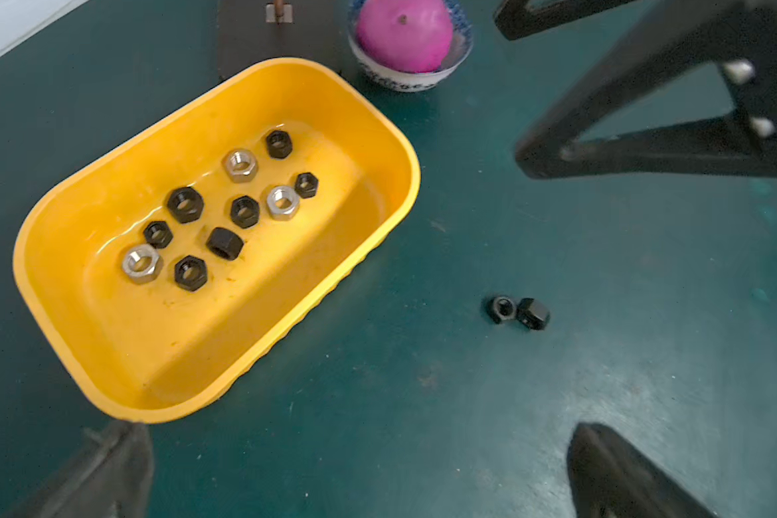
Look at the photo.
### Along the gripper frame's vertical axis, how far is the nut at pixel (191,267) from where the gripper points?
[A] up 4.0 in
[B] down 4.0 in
B

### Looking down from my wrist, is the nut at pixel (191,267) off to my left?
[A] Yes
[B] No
A

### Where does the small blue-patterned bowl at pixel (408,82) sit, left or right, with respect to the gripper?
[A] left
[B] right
B

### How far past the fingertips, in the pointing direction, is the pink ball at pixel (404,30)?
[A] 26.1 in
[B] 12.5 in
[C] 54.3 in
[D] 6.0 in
B

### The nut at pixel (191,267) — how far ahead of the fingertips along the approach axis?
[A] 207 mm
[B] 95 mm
A

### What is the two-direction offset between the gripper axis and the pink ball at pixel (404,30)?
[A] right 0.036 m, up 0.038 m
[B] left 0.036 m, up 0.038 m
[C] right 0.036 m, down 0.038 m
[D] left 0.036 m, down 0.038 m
A

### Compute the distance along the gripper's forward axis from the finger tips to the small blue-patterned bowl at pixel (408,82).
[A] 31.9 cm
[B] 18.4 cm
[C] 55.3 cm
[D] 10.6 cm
A

